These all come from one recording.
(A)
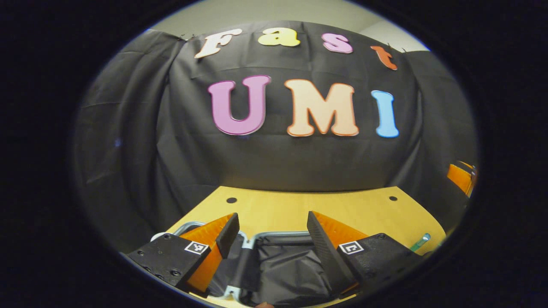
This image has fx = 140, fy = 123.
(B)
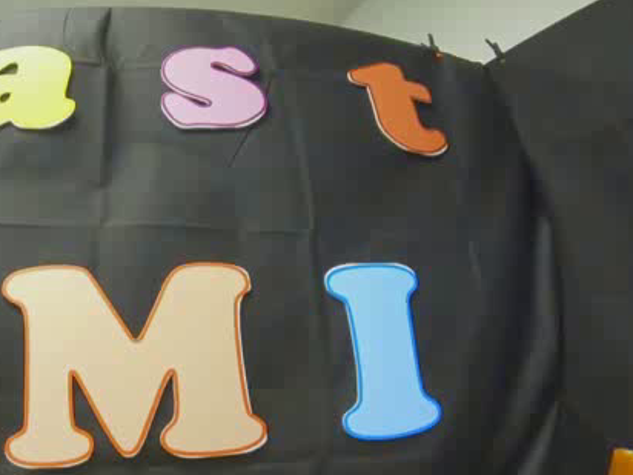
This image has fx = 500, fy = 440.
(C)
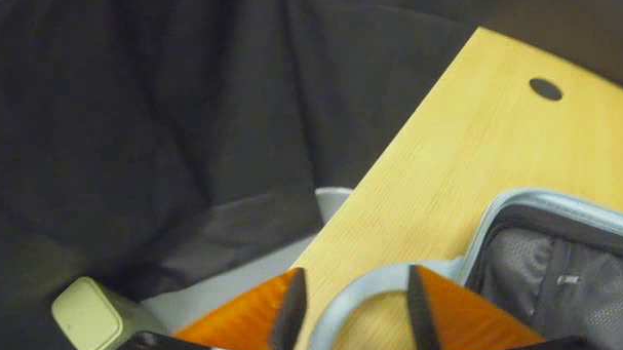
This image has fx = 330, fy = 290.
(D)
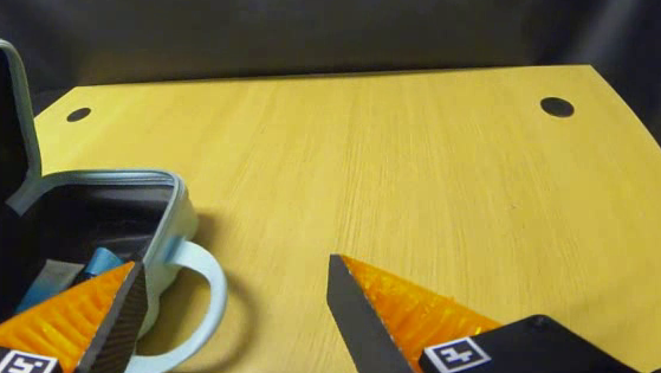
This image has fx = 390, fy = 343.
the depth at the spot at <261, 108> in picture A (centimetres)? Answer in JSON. {"value_cm": 58.6}
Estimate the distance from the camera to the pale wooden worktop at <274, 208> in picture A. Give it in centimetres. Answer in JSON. {"value_cm": 55.6}
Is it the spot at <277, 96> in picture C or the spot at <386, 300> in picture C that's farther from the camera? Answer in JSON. {"value": "spot at <277, 96> in picture C"}
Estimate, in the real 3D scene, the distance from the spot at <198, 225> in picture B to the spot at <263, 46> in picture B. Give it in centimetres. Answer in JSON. {"value_cm": 40.8}
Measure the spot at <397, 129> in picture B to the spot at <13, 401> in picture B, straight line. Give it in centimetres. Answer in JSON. {"value_cm": 77.2}
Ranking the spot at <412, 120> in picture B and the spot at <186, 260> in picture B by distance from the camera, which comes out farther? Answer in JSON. {"value": "spot at <412, 120> in picture B"}
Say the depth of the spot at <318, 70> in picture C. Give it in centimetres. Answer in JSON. {"value_cm": 64.5}
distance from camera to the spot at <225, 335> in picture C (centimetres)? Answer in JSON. {"value_cm": 9.0}
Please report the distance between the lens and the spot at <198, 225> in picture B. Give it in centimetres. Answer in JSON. {"value_cm": 62.8}
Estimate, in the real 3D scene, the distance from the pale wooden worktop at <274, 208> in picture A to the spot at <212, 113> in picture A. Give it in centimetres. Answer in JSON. {"value_cm": 59.3}
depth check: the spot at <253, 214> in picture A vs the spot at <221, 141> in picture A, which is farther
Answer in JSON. {"value": "spot at <221, 141> in picture A"}
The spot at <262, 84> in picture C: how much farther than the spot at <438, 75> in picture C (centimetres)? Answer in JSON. {"value_cm": 10.4}
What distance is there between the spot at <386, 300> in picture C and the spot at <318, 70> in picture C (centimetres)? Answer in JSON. {"value_cm": 55.8}
